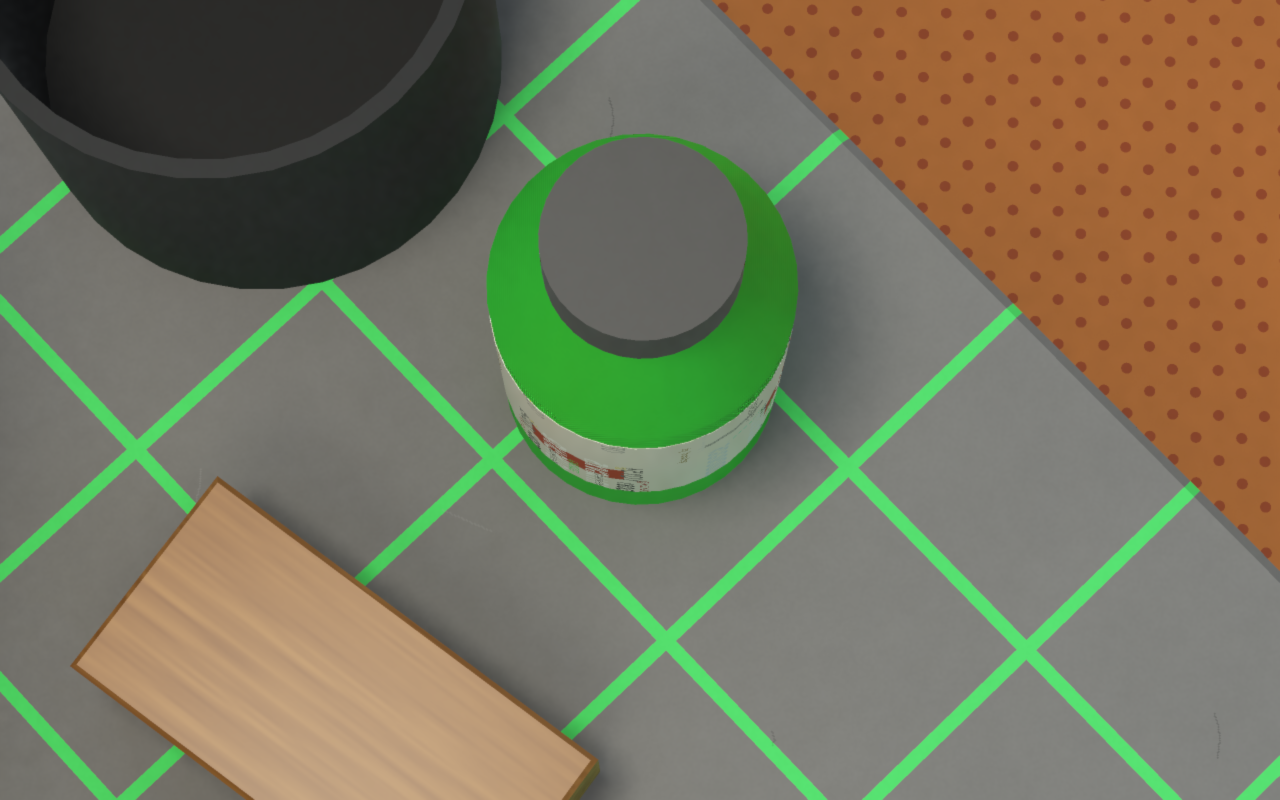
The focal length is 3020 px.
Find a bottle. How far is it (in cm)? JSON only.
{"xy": [641, 315], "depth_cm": 42.9}
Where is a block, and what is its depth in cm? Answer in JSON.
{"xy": [311, 677], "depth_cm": 48.5}
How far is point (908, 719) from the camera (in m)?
0.52
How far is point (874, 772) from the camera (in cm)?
51.3
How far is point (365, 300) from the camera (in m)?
0.53
